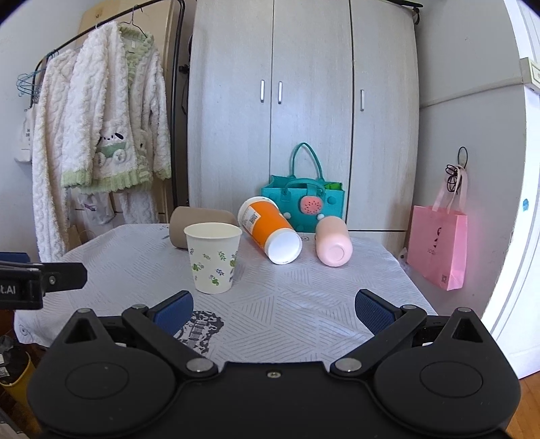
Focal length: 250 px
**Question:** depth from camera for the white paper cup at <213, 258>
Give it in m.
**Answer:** 0.293m.

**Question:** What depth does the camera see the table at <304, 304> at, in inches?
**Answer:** 11.9in.

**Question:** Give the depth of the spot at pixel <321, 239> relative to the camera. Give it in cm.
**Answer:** 39.6cm.

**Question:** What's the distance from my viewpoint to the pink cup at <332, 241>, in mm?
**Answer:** 384mm.

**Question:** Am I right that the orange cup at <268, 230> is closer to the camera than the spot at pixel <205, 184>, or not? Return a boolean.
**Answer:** True

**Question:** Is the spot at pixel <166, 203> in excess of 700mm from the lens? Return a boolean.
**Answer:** True

